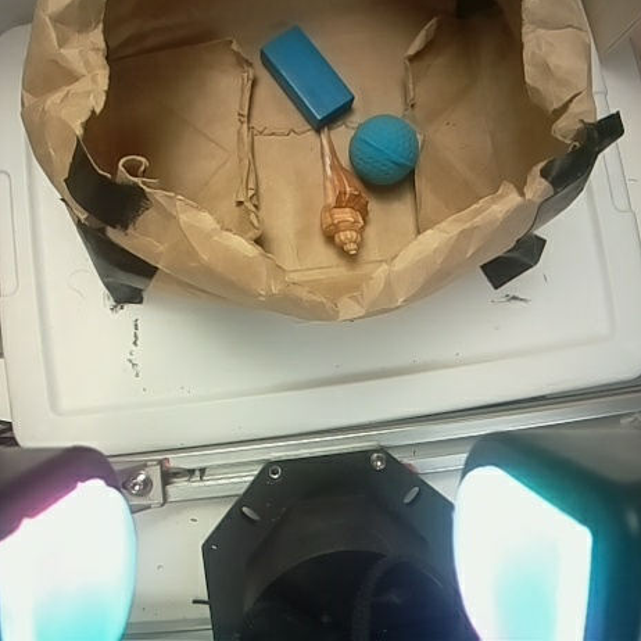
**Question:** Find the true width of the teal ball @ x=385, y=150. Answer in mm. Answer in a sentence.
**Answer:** In reality, the teal ball @ x=385, y=150 is 40 millimetres wide.

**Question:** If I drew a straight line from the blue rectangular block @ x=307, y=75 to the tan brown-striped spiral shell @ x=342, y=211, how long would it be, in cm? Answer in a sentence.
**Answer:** The Euclidean distance from the blue rectangular block @ x=307, y=75 to the tan brown-striped spiral shell @ x=342, y=211 measures 9.3 centimetres.

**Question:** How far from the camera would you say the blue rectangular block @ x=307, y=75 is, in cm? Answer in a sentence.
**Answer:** The distance from the camera to the blue rectangular block @ x=307, y=75 is 28.1 centimetres.

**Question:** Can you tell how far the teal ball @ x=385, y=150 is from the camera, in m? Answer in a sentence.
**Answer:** Relative to the camera, the teal ball @ x=385, y=150 sits at a depth of 0.255 metres.

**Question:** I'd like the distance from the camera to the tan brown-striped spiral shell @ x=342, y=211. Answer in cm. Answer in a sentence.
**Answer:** The camera sees the tan brown-striped spiral shell @ x=342, y=211 at a depth of 26.3 centimetres.

